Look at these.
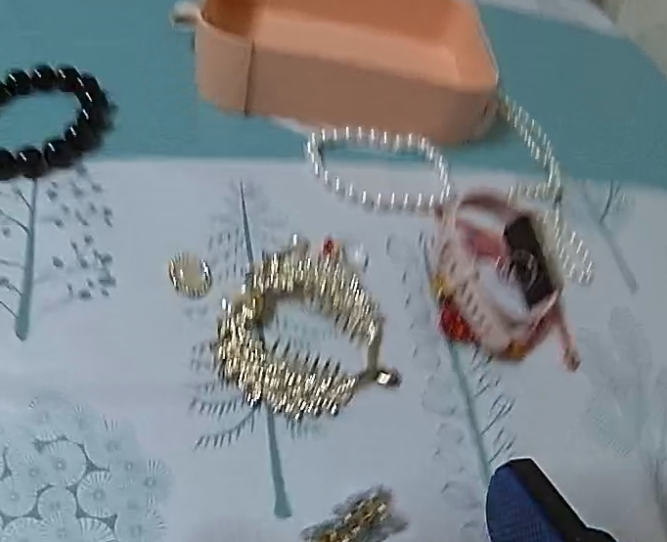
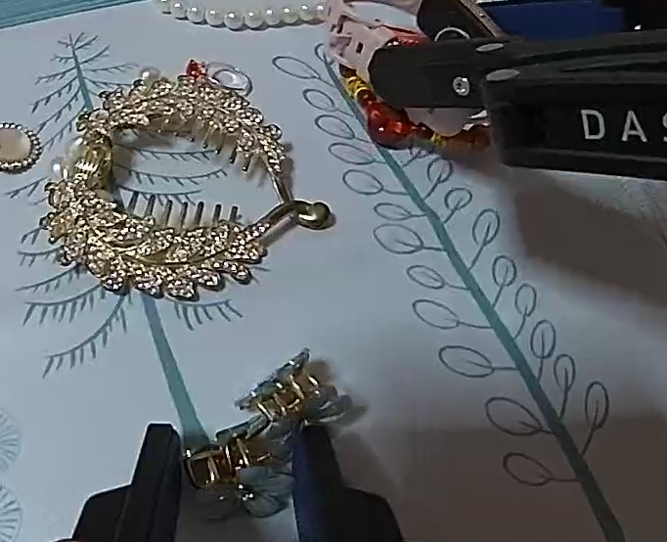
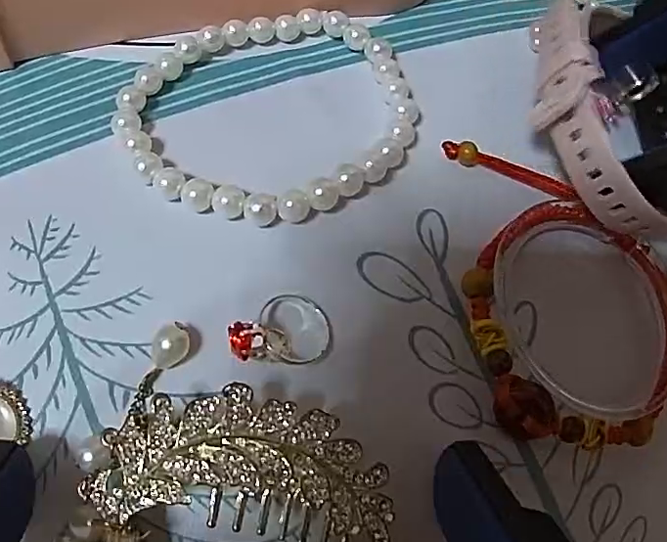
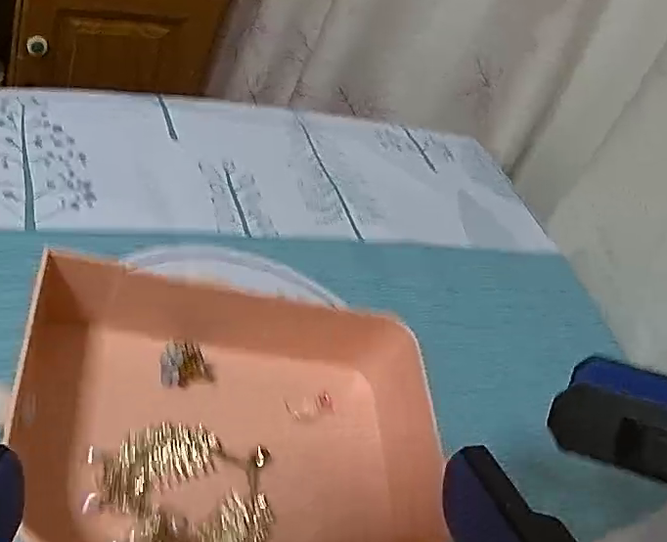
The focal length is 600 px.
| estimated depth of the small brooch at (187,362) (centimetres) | 27.2 |
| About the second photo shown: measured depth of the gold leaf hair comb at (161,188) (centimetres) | 16.5 |
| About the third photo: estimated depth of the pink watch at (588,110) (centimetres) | 13.7 |
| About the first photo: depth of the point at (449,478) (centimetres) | 22.6 |
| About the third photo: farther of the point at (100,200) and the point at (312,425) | point at (100,200) |
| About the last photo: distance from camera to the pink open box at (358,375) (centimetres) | 31.6 |
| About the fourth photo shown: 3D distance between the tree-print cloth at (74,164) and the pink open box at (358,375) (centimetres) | 21.0 |
